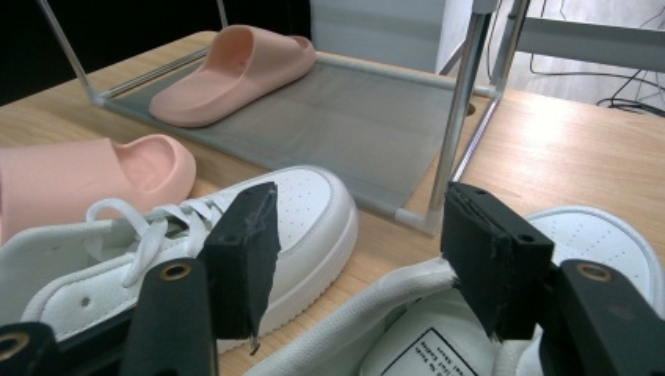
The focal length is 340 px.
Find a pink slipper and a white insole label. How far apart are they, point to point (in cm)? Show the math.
Pink slipper: at (258, 58), depth ≈ 42.5 cm
White insole label: at (430, 357), depth ≈ 14.5 cm
Gap across the image ≈ 27.0 cm
Depth gap = 42.5 - 14.5 = 28.0 cm
Distance = √(gap across the image² + depth gap²) = √(27.0² + 28.0²) = 38.9 cm
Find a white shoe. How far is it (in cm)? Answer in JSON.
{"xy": [74, 300], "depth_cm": 12.9}
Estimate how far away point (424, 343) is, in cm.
15.0
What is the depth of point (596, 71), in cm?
190.3
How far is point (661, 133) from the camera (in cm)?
36.4
